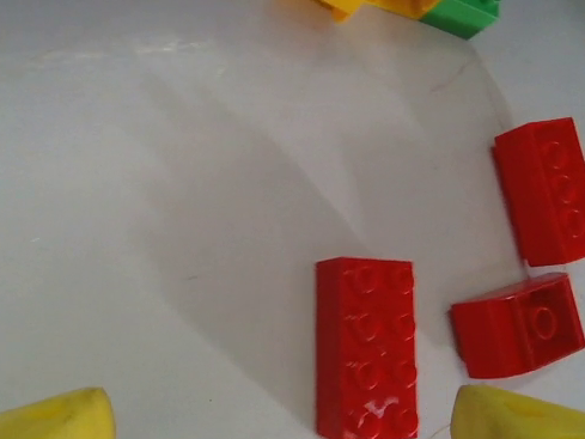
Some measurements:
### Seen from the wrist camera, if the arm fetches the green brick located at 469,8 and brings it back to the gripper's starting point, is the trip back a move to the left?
Yes

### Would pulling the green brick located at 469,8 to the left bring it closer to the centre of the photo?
Yes

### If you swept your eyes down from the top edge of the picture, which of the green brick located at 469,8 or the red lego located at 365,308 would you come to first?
The green brick

